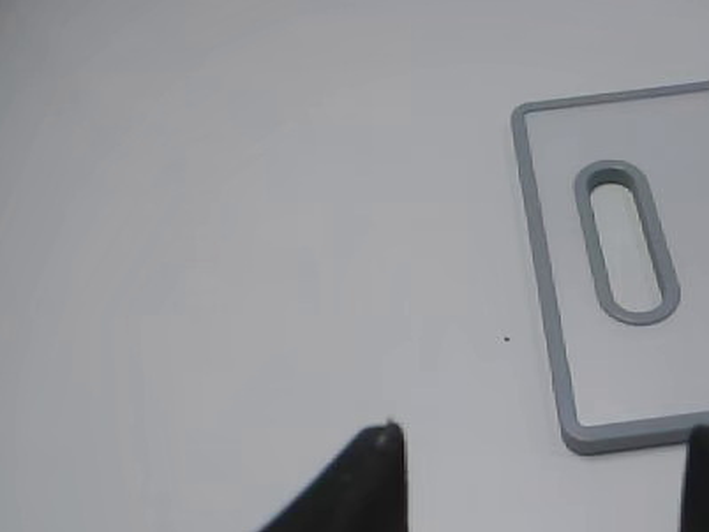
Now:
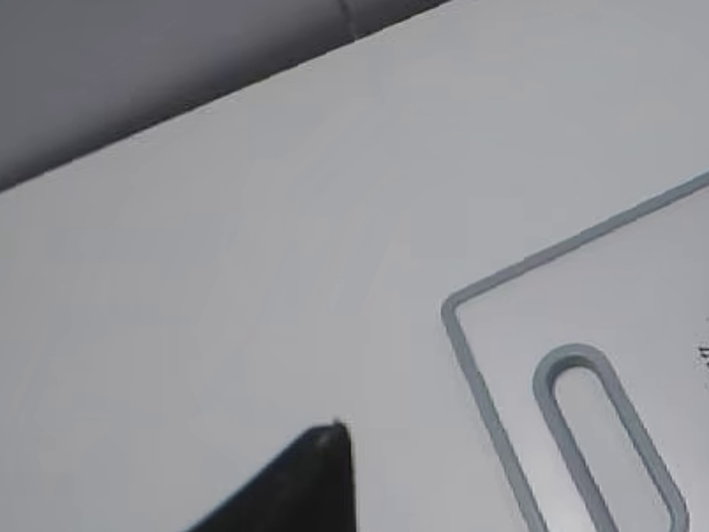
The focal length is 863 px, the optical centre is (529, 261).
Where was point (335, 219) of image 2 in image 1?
[443, 33]
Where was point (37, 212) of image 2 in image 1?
out of view
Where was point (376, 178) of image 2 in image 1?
[488, 14]
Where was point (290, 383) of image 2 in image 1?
[363, 133]
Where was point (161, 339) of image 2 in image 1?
[264, 78]
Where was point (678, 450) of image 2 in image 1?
[686, 255]
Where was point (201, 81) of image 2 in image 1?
out of view
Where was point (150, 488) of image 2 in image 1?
[216, 175]
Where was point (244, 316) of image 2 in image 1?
[340, 79]
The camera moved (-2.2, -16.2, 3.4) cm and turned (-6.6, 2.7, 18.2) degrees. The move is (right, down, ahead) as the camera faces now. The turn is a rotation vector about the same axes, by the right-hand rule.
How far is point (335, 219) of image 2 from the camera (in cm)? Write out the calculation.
Match in image 1: (443, 33)
Lens distortion: small
Without the rotation = (443, 33) rotated by (6.6, -2.7, -18.2) degrees = (312, -31)
Parallax in y = -31 - 219 = -250 px
Pixels from centre = -31 - 261 = -292 px
Depth = (focal length * move down - pixels from centre * move ahead) / parallax = (863 * (-16.2) - (-292) * 3.4) / (-250) = (-13980.6 - (-992.8)) / (-250) = -12987.8 / (-250) = 52.0 cm
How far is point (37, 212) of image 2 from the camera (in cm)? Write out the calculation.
Match in image 1: out of view, so can't triangulate
Depth: about 57.8 cm
